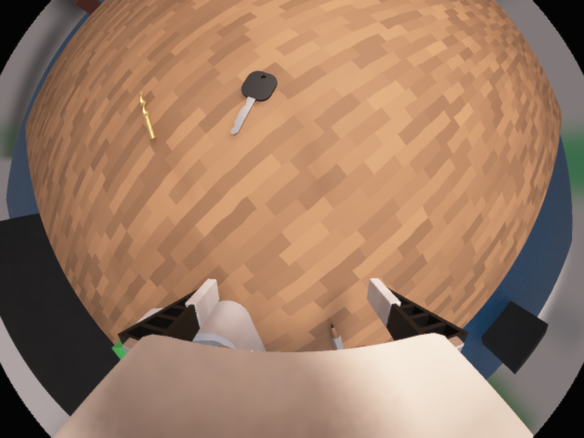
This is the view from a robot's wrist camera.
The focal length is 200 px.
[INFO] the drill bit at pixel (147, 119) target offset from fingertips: 128 millimetres left; 129 millimetres up; 32 millimetres forward
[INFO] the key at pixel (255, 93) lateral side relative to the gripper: left
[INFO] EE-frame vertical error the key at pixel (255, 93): 136 millimetres up
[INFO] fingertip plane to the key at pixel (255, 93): 34 millimetres
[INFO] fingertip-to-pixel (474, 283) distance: 220 millimetres
